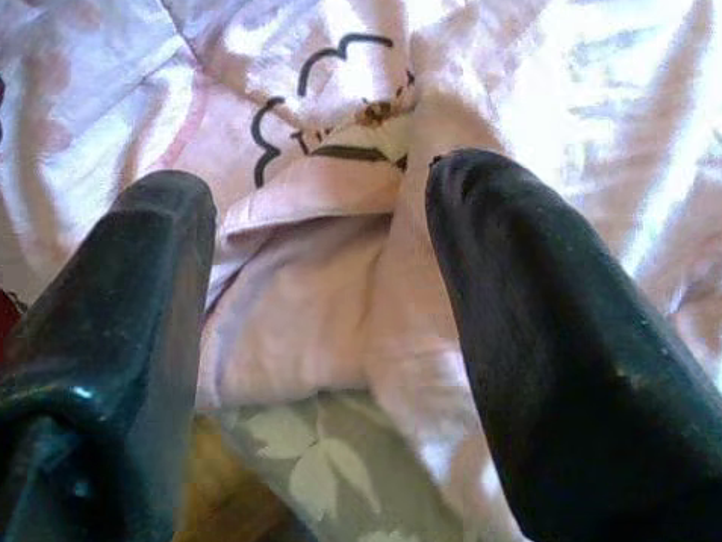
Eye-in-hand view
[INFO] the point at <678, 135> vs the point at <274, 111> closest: the point at <678, 135>
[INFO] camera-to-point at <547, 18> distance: 21.5 centimeters
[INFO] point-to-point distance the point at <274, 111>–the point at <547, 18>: 14.3 centimeters
